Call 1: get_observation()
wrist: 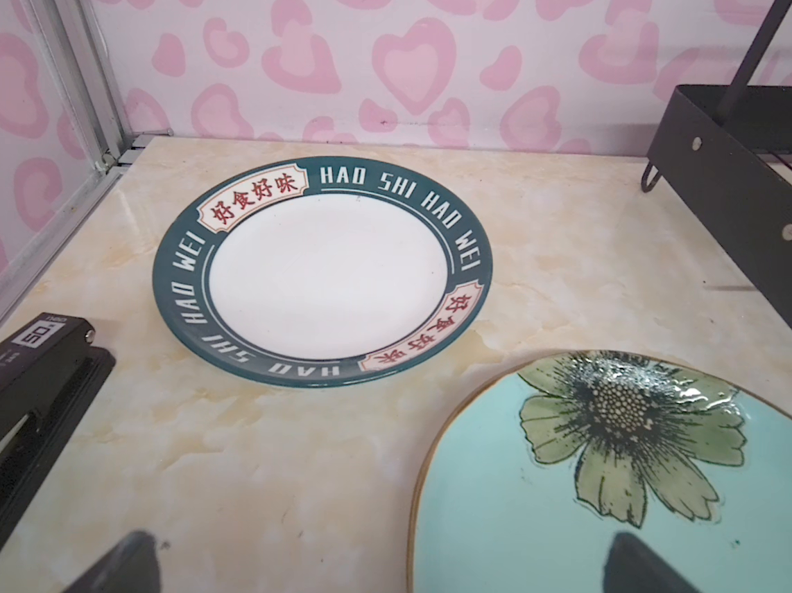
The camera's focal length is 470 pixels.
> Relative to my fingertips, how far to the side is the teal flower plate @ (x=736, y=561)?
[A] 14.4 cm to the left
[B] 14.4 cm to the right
[B]
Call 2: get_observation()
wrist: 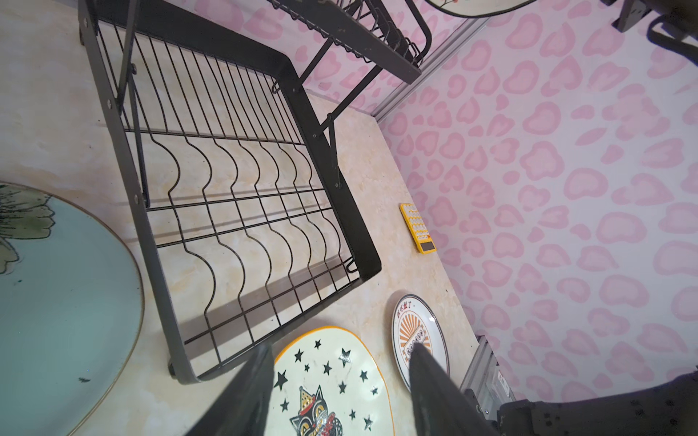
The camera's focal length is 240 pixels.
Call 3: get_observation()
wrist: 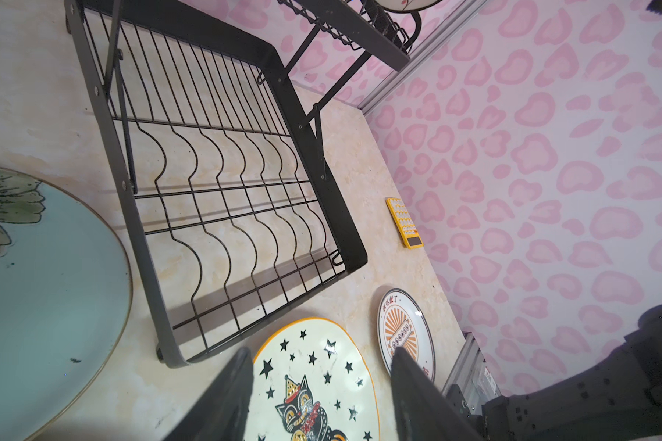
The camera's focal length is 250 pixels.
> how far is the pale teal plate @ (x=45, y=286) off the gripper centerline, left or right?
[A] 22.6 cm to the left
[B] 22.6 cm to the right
[A]
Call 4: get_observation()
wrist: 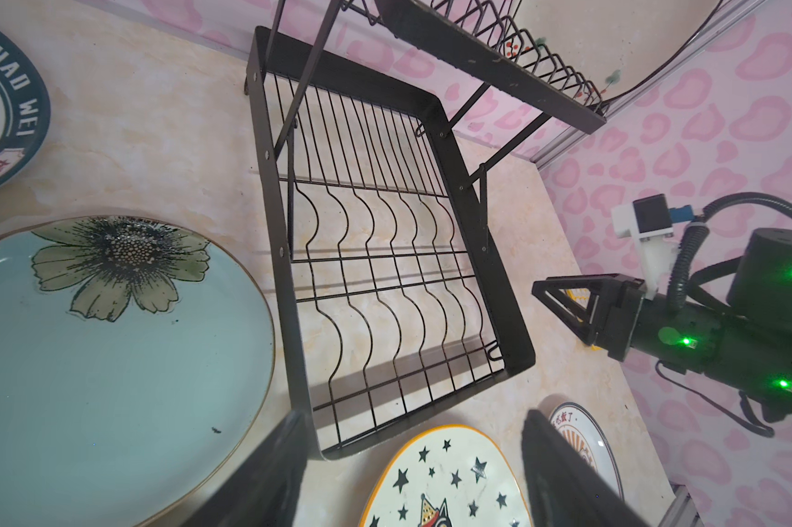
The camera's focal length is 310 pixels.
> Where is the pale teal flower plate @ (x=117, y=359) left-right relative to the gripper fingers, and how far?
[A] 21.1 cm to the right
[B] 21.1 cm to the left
[B]
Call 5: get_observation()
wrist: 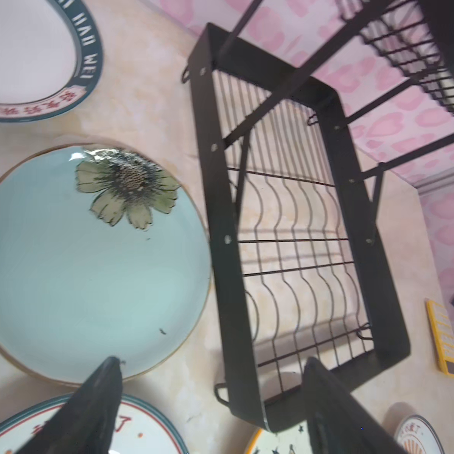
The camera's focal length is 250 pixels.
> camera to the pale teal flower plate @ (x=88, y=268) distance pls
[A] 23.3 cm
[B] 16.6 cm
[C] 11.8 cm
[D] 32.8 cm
[A]
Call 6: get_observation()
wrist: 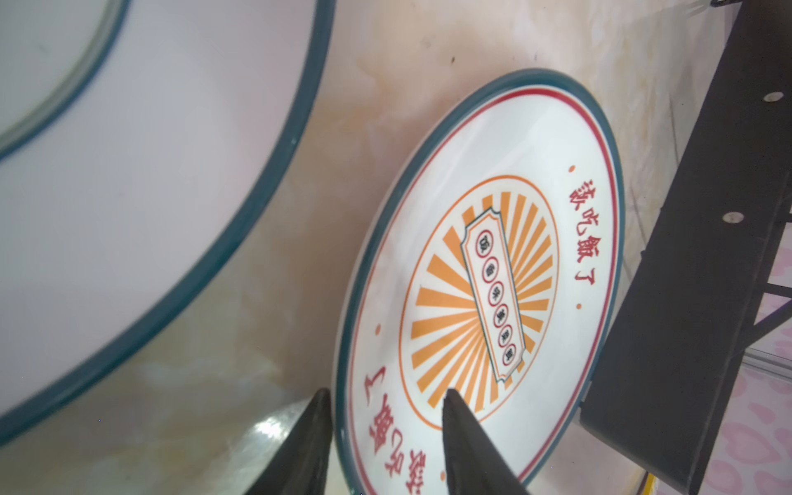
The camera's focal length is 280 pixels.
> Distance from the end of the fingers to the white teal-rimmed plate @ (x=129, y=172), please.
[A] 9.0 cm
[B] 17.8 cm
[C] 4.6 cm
[A]
